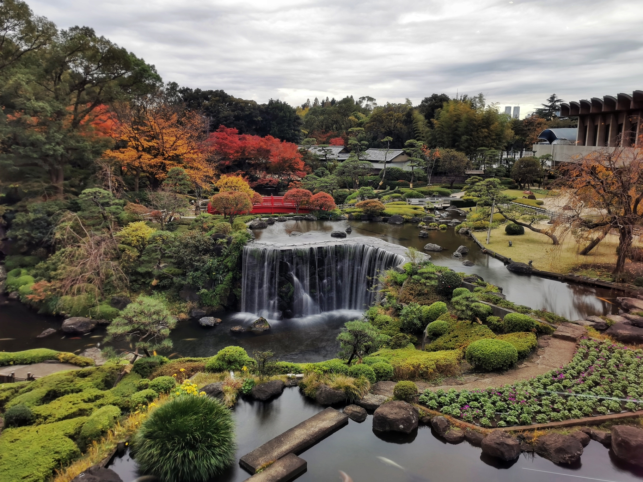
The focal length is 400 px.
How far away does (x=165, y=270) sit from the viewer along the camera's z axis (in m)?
21.4

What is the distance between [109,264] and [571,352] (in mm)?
19816

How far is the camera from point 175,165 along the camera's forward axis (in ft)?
93.6

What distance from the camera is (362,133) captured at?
59375 millimetres

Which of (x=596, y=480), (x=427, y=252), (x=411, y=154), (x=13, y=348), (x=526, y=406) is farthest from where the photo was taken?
(x=411, y=154)

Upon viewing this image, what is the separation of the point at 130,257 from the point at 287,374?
13.4 meters

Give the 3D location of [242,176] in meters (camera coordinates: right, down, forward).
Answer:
(-8.00, -6.50, 40.06)

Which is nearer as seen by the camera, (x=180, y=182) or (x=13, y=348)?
(x=13, y=348)

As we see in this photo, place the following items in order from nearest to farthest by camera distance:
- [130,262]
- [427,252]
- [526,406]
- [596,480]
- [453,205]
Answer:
[596,480] → [526,406] → [130,262] → [427,252] → [453,205]

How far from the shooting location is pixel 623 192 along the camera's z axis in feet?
56.6

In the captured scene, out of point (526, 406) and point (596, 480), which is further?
point (526, 406)

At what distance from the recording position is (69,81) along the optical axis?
25.7 m

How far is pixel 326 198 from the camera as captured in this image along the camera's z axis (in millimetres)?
30438

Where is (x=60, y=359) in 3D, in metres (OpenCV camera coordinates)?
(-8.89, 4.02, 13.48)

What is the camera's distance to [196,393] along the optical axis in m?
9.04

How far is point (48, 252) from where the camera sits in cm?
2270

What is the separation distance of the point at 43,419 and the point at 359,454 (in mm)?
7286

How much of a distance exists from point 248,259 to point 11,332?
444 inches

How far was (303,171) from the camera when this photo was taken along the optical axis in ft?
137

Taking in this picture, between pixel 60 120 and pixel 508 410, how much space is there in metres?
27.4

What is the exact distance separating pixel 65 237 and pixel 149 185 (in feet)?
33.5

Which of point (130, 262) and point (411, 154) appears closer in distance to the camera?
point (130, 262)

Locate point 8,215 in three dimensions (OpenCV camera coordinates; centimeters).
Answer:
(-1848, -151, 2342)
